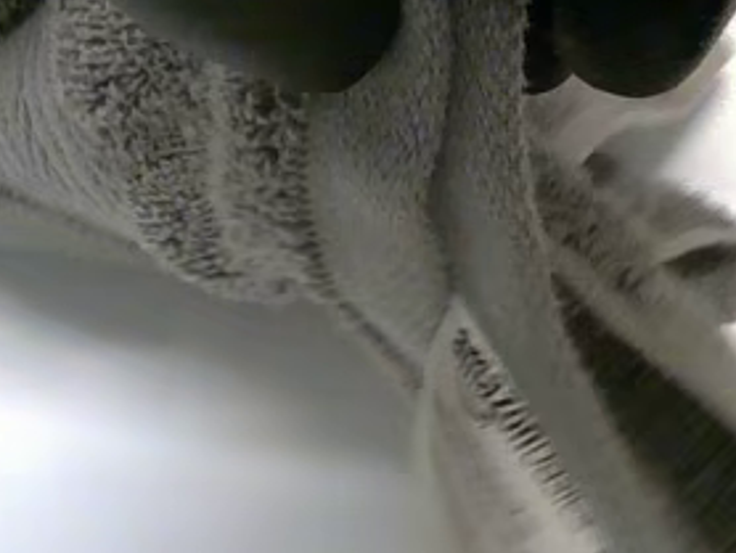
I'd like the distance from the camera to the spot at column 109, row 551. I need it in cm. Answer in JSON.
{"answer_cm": 22.1}
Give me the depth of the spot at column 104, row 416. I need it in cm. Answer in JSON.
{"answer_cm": 23.5}
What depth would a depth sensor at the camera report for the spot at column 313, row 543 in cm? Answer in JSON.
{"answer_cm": 23.0}
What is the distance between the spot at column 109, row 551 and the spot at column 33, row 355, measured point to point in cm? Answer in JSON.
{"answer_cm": 4.6}
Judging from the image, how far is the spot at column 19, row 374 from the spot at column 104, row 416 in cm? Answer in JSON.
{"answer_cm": 2.0}
